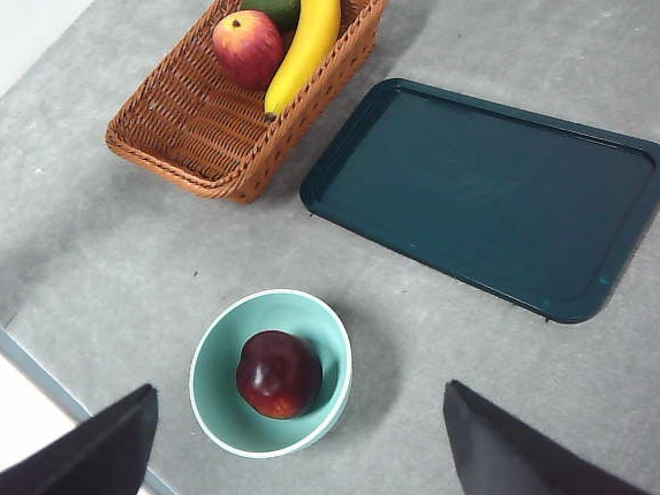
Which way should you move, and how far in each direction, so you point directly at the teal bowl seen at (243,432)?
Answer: left: 4.1 cm and down: 16.4 cm
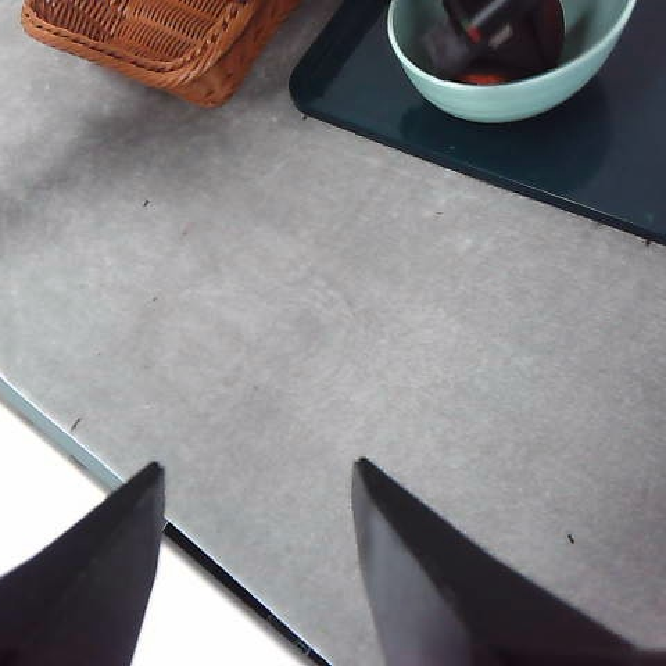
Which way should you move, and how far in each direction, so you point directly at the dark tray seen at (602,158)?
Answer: right: 18.0 cm and up: 3.7 cm
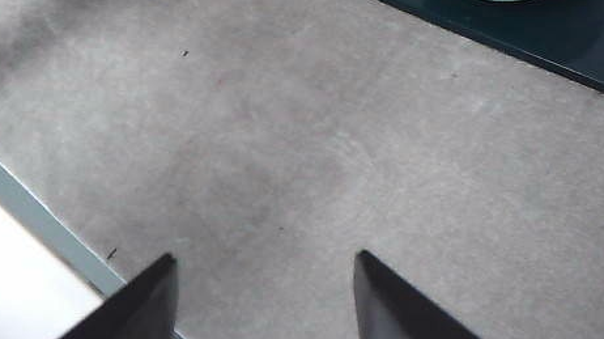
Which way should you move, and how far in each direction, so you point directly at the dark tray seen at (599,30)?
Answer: right: 19.5 cm and up: 0.1 cm
